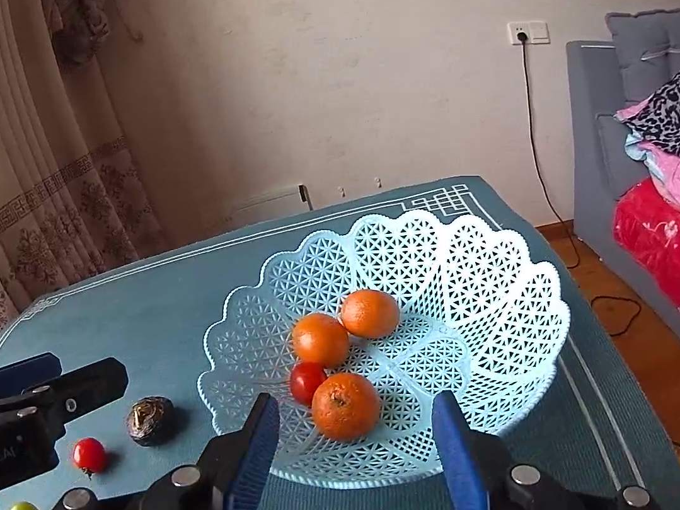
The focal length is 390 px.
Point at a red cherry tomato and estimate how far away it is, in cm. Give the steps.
Location: (306, 381)
Edge pixels: (294, 399), (314, 363)
Size in pixels = √((314 - 294)² + (399 - 363)²) = 41 px
Actual size ≈ 2.6 cm
Depth = focal length · actual size / size in pixels = 390 · 2.6 / 41 = 24.7 cm
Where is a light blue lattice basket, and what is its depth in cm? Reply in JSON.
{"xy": [486, 265], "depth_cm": 26.3}
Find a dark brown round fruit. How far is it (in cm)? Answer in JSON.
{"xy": [147, 420], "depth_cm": 24.0}
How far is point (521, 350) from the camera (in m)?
0.209
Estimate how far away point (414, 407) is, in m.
0.226
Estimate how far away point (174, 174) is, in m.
1.313
